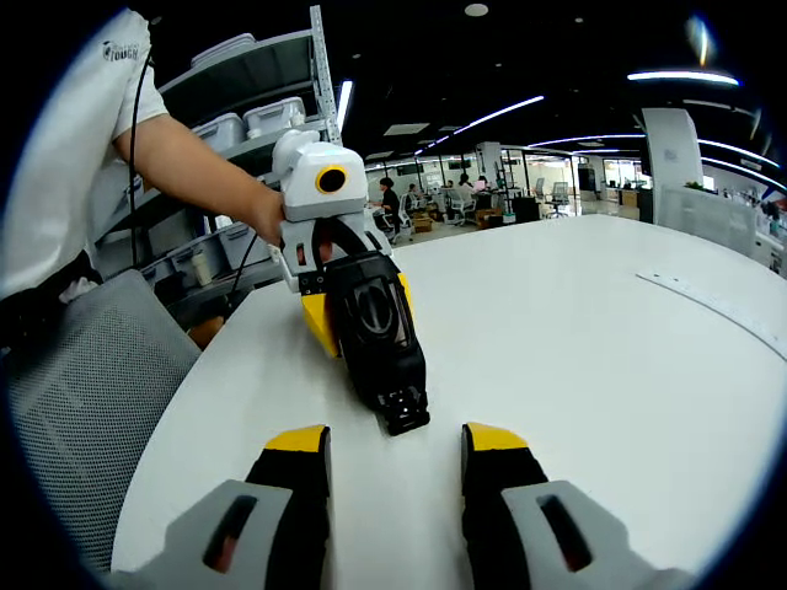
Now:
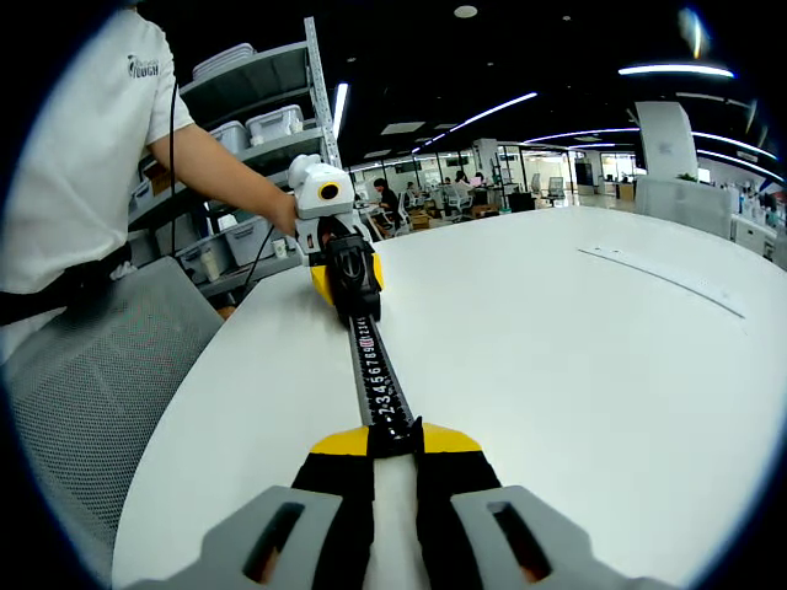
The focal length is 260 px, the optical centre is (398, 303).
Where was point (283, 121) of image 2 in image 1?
[283, 113]
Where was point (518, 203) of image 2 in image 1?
[521, 207]
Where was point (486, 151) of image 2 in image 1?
[489, 155]
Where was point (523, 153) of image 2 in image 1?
[526, 157]
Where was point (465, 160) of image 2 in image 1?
[468, 163]
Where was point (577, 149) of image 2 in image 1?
[580, 154]
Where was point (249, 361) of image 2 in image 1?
[223, 441]
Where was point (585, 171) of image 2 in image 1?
[588, 176]
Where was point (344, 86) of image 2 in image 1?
[349, 84]
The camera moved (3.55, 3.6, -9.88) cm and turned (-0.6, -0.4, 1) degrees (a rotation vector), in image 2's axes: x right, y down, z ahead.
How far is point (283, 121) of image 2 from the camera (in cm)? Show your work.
Match in image 1: (283, 113)
Lens distortion: too large to triangulate
Depth by eye ≈ 97.2 cm
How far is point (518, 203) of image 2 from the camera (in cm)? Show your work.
Match in image 1: (521, 207)
Lens distortion: too large to triangulate
Depth by eye ≈ 407.5 cm
